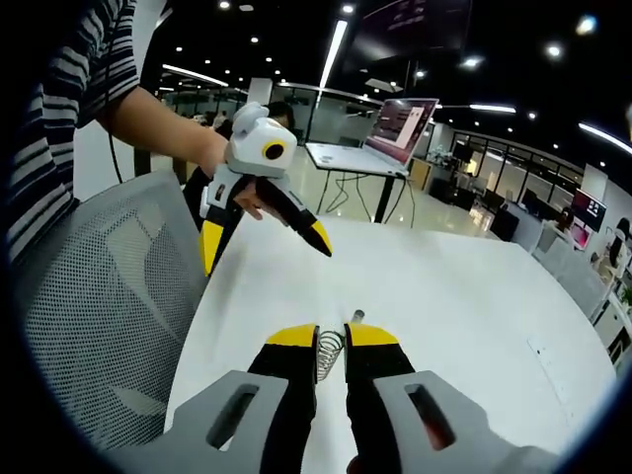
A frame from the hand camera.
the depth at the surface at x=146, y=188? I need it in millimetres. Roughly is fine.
I'd estimate 189 millimetres.
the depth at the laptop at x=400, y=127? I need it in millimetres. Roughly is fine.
I'd estimate 577 millimetres.
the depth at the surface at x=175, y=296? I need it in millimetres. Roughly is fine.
I'd estimate 213 millimetres.
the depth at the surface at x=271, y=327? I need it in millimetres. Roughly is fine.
I'd estimate 236 millimetres.
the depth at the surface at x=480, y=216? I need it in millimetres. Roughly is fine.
I'd estimate 4076 millimetres.
